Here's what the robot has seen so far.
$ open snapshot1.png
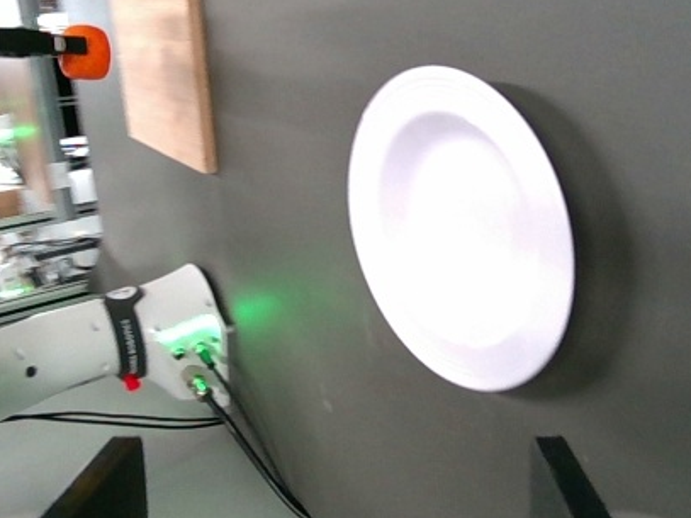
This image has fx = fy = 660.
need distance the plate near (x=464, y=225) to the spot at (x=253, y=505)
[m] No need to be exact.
Measured point to point, the plate near (x=464, y=225) and the spot at (x=253, y=505) are 0.58 m apart.
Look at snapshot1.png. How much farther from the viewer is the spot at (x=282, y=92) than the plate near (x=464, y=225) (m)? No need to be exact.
The distance from the camera to the spot at (x=282, y=92) exceeds that to the plate near (x=464, y=225) by 0.19 m.
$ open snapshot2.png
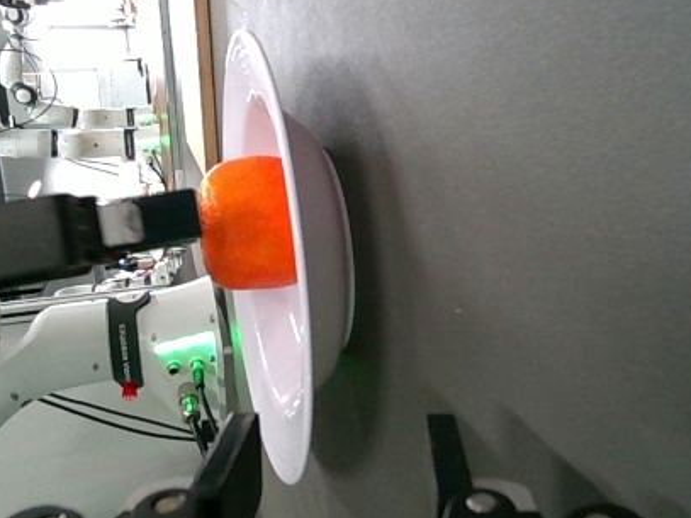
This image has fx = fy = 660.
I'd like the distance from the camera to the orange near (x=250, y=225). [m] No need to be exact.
The orange near (x=250, y=225) is at a depth of 0.28 m.
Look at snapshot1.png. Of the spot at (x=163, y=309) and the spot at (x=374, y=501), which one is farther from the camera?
Depth comparison of the spot at (x=374, y=501) and the spot at (x=163, y=309): the farther is the spot at (x=163, y=309).
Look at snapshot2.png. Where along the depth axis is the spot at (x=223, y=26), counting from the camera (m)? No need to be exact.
Measured from the camera, the spot at (x=223, y=26) is 0.61 m away.
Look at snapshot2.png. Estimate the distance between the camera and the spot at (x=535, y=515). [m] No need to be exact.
The camera depth at the spot at (x=535, y=515) is 0.12 m.
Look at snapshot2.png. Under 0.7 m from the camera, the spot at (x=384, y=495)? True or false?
True.
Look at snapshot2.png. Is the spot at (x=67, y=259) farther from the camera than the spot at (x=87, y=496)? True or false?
False.
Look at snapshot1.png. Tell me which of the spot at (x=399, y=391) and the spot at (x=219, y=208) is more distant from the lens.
Of the two, the spot at (x=399, y=391) and the spot at (x=219, y=208), the farther is the spot at (x=219, y=208).
